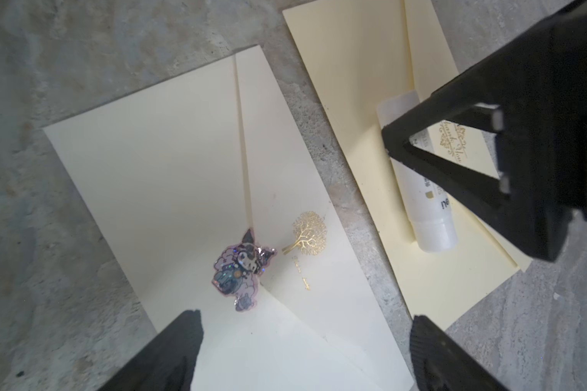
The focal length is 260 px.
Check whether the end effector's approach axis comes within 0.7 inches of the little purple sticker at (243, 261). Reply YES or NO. NO
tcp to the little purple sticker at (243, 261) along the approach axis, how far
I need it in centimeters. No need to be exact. 5 centimeters
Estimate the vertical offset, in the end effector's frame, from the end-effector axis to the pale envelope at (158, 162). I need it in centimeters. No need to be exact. 3 centimeters up
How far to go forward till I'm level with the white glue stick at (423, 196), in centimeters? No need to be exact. 7 centimeters
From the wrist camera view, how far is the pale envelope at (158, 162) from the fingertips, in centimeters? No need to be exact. 10 centimeters
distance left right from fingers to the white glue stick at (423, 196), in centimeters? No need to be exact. 7 centimeters right
